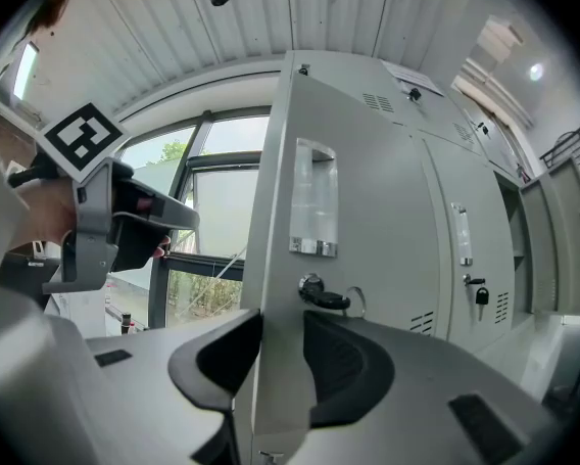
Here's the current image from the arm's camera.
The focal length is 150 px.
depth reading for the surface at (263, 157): 237 mm.
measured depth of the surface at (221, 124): 1355 mm.
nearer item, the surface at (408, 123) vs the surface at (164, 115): The surface at (408, 123).
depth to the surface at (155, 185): 1184 mm.
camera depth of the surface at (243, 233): 1164 mm.
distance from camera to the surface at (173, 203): 143 mm.
